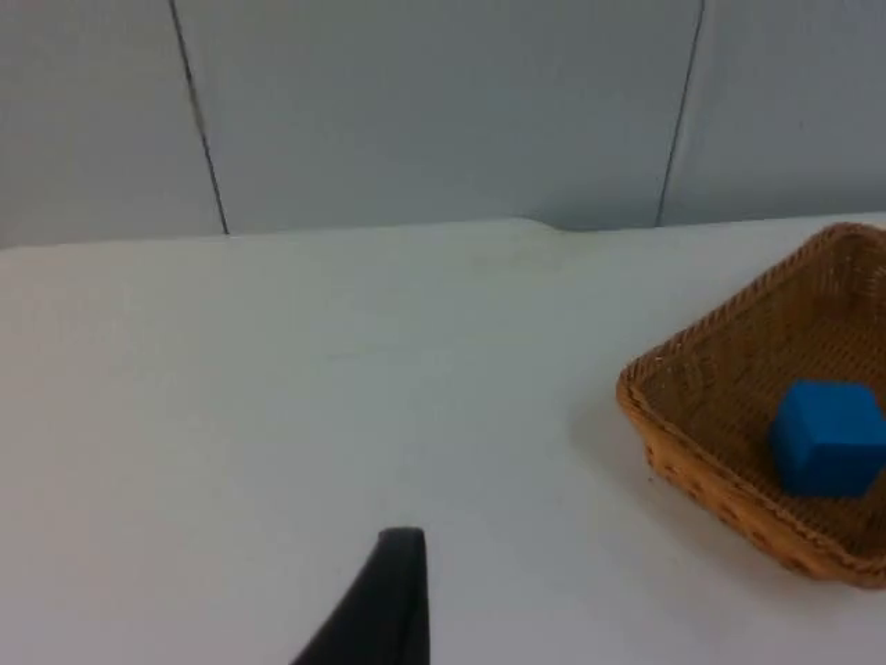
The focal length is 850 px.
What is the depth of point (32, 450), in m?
0.574
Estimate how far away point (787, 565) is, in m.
0.512
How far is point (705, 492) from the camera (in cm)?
52.8
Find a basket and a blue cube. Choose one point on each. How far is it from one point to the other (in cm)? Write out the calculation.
Basket: at (694, 416), depth ≈ 58.9 cm
Blue cube: at (828, 435), depth ≈ 50.4 cm
Gap across the image ≈ 5.4 cm
Depth gap = 58.9 − 50.4 = 8.5 cm
Straight-line distance = √(gap across the image² + depth gap²) = √(5.4² + 8.5²) = 10.1 cm
